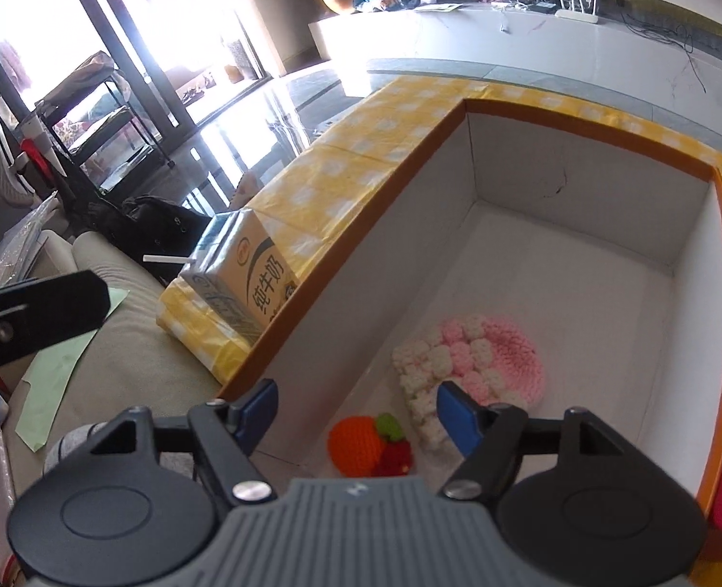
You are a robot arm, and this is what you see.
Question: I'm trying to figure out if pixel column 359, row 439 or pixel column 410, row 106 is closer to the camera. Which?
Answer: pixel column 359, row 439

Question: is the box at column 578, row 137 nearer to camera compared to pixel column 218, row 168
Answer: yes

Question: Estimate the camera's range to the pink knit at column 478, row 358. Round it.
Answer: about 22 centimeters

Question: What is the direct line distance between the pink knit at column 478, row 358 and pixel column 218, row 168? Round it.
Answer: about 160 centimeters

